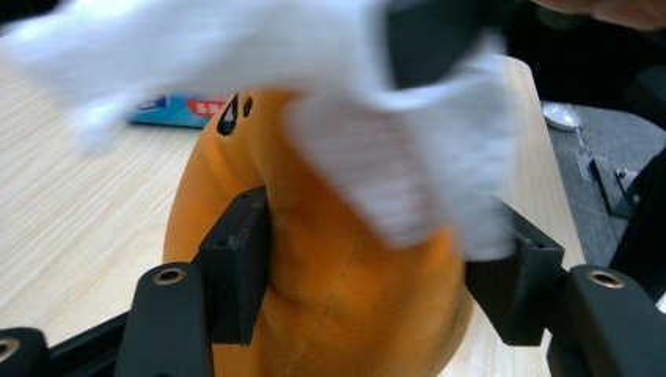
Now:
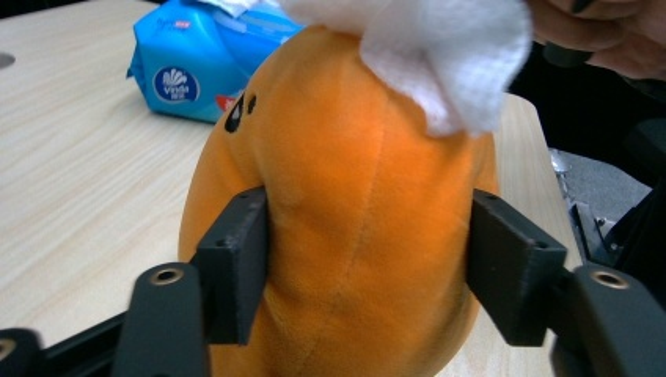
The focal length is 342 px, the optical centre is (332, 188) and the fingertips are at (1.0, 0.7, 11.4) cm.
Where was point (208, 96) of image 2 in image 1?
[178, 101]
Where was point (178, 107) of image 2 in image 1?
[151, 116]
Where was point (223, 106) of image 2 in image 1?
[195, 109]
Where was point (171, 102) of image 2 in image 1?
[144, 112]
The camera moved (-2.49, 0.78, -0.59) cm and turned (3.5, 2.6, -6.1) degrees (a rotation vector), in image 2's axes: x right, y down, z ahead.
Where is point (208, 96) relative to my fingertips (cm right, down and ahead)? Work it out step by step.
Same point in image 1: (178, 101)
Lens distortion: small
With the camera's turn undone = (178, 101) rotated by (-3.5, -2.6, 6.1) degrees = (171, 105)
Disparity in x = 171 - 208 = -37 px
Pixels from centre = 171 - 332 = -161 px
Depth = (focal length · move right - pixels from centre · move ahead) / disparity = (342 · (-2.49) - (-161) · (-0.59)) / (-37) = (-851.58 - 94.99) / (-37) = -946.57 / (-37) = 25.6 cm
Right of the camera = (x - centre x) · depth / focal length = (208 - 332) · 25.6 / 342 = -9.3 cm
Down from the camera = (y - centre y) · depth / focal length = (96 - 188) · 25.6 / 342 = -6.9 cm
Offset = (right, down, depth) - fingertips = (-9.3, -6.9, 25.6) - (1.0, 0.7, 11.4) = (-10.3, -7.6, 14.2) cm
Is that point where the fingertips would close? no
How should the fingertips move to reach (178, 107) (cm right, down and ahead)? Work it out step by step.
Same point in image 1: (151, 116)
Lens distortion: small
With the camera's turn undone = (151, 116) rotated by (-3.5, -2.6, 6.1) degrees = (141, 116)
Disparity in x = 141 - 178 = -37 px
Pixels from centre = 141 - 332 = -191 px
Depth = (focal length · move right - pixels from centre · move ahead) / disparity = (342 · (-2.49) - (-191) · (-0.59)) / (-37) = (-851.58 - 112.69) / (-37) = -964.27 / (-37) = 26.1 cm
Right of the camera = (x - centre x) · depth / focal length = (178 - 332) · 26.1 / 342 = -11.8 cm
Down from the camera = (y - centre y) · depth / focal length = (107 - 188) · 26.1 / 342 = -6.2 cm
Offset = (right, down, depth) - fingertips = (-11.8, -6.2, 26.1) - (1.0, 0.7, 11.4) = (-12.8, -6.9, 14.7) cm
Is that point where the fingertips would close? no
